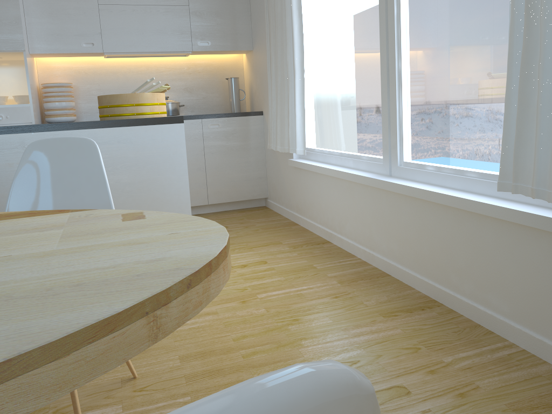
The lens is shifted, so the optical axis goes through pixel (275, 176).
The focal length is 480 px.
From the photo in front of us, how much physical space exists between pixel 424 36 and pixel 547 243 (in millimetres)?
1163

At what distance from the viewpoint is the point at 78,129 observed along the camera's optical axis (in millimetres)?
2437

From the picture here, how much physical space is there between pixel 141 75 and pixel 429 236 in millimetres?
3479

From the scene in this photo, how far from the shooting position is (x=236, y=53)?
4.91 meters

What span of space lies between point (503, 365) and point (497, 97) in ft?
3.39

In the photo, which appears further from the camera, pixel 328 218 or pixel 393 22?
pixel 328 218

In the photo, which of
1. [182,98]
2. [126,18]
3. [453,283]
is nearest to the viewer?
[453,283]

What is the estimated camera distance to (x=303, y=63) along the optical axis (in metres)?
3.50

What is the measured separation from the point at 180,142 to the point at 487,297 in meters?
1.68

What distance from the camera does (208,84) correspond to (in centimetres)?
500

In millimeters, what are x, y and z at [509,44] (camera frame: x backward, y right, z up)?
(-1641, 802, 455)

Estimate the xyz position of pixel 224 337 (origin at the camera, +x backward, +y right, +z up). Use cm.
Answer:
(-205, -22, -69)

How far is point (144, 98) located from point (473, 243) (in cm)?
181

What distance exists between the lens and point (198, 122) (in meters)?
4.42

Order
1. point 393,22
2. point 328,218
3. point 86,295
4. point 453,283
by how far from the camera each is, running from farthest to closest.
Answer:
point 328,218 → point 393,22 → point 453,283 → point 86,295

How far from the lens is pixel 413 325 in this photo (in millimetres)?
2054

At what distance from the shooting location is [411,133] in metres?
2.53

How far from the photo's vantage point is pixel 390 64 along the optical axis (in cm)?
259

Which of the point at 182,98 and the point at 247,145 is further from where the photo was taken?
the point at 182,98

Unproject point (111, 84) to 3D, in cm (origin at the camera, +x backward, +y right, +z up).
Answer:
(-469, -162, 91)

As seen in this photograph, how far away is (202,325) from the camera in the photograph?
218 centimetres

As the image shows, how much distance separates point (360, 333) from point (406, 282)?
630 mm
